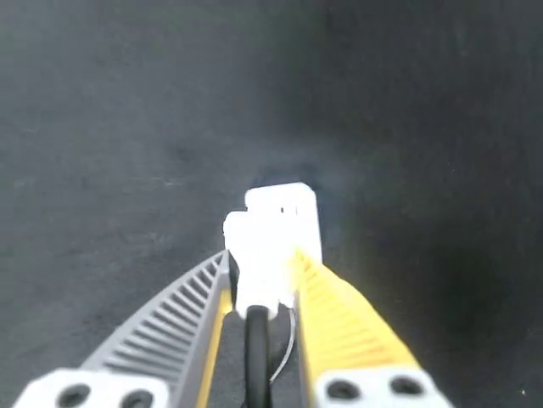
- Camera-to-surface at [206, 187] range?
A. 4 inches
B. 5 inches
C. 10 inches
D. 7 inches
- D
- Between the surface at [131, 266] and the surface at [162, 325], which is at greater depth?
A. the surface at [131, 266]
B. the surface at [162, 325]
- A
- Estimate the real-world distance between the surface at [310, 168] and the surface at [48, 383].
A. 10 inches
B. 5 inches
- B
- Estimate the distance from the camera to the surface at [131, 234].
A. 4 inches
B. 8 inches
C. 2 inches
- B
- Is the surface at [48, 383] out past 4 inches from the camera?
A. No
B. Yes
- A
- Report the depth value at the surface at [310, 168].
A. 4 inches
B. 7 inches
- B
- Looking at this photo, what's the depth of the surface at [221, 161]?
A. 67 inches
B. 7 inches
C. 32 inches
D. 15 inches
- B
